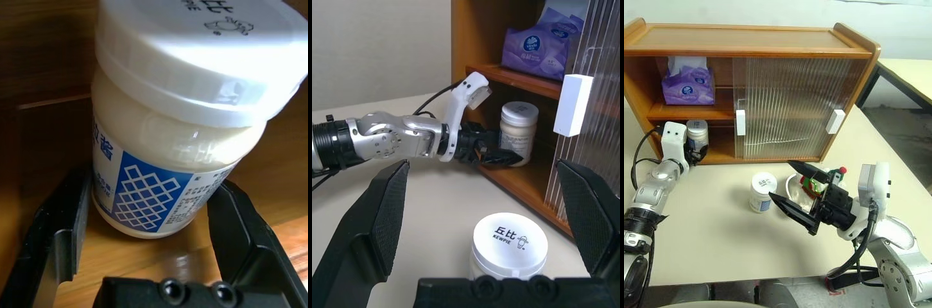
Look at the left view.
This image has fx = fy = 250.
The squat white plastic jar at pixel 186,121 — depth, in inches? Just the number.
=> 2.3
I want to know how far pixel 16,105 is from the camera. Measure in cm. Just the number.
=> 16.0
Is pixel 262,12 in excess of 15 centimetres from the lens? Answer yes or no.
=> No.
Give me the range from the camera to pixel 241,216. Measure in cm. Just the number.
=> 8.5
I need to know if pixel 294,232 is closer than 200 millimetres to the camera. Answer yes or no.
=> Yes.
